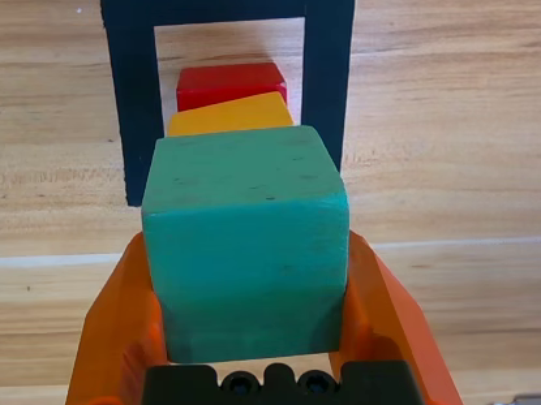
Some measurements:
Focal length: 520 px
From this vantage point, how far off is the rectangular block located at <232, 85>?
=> 0.190 m
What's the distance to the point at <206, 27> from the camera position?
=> 0.212 m
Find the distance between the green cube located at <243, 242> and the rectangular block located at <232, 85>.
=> 0.100 m
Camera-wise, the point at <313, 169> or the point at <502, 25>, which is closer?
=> The point at <313, 169>
